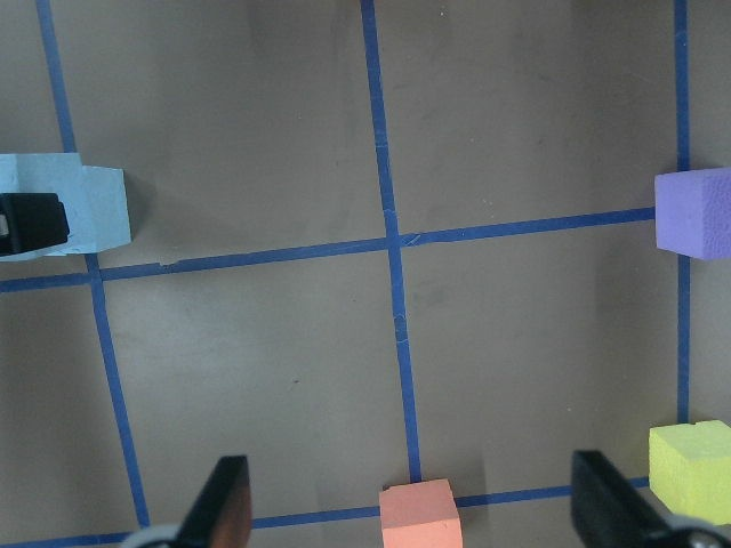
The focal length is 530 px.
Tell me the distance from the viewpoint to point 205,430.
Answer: 45.6 centimeters.
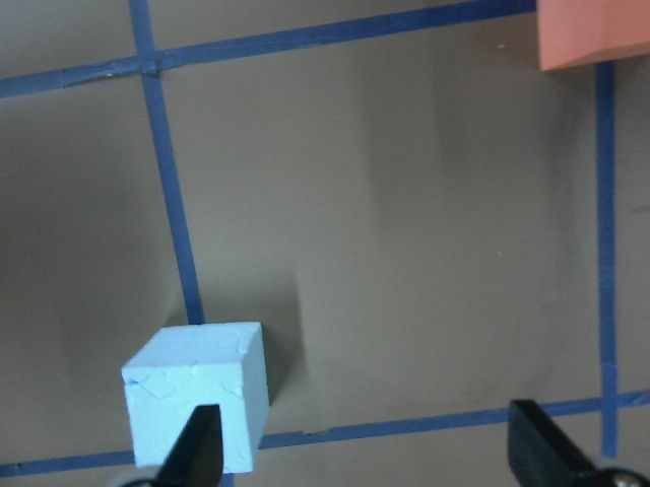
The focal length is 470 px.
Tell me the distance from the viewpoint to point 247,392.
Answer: 23.9 centimeters.
